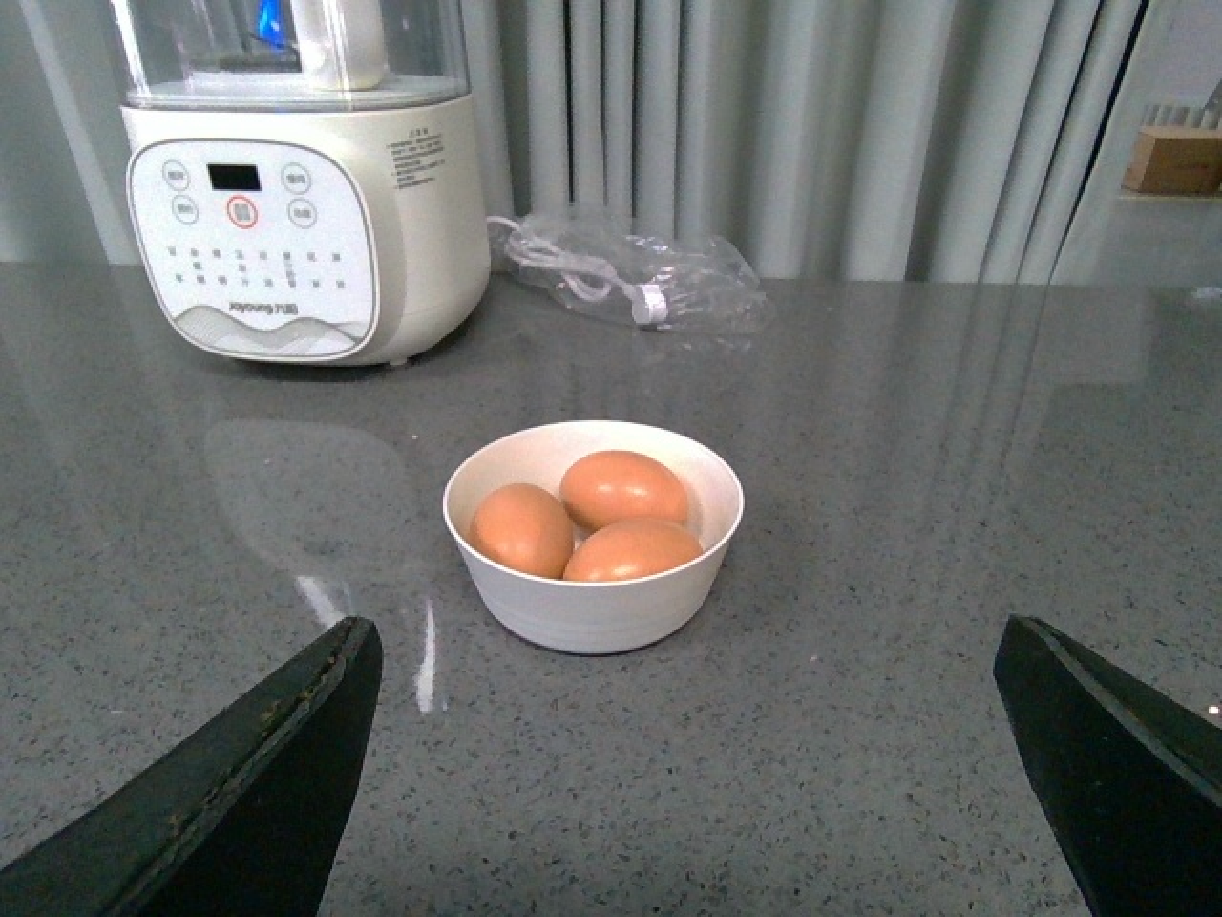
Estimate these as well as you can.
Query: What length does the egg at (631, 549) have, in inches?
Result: It's about 1.8 inches long.
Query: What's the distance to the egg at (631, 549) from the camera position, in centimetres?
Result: About 27.5 centimetres.
